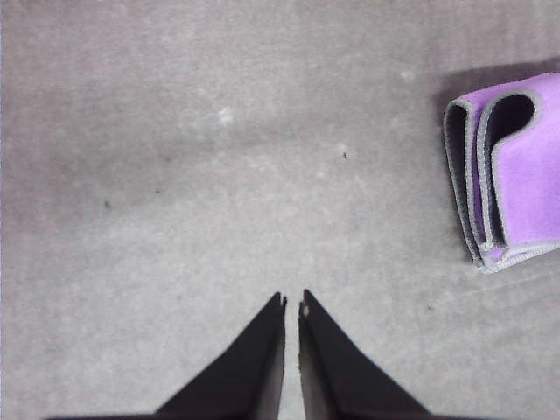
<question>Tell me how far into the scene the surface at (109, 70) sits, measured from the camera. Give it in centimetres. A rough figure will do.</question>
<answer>23</answer>
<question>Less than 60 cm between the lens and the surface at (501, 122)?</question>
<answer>Yes.</answer>
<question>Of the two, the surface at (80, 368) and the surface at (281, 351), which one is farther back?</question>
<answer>surface at (80, 368)</answer>
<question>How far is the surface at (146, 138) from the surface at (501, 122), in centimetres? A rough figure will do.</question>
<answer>22</answer>
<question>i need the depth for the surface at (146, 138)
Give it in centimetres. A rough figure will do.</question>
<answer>24</answer>
